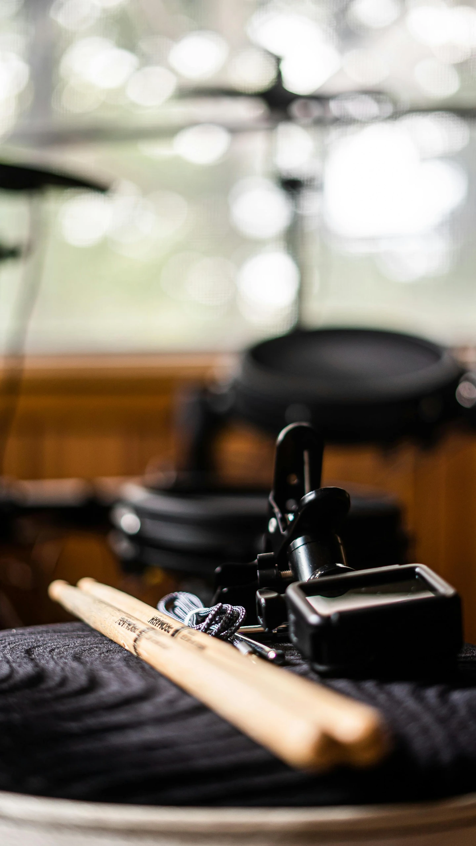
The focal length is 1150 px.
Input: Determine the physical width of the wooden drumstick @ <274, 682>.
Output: around 1.4 centimeters
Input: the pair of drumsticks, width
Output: around 3.2 centimeters
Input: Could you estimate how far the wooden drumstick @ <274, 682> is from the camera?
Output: around 56.2 centimeters
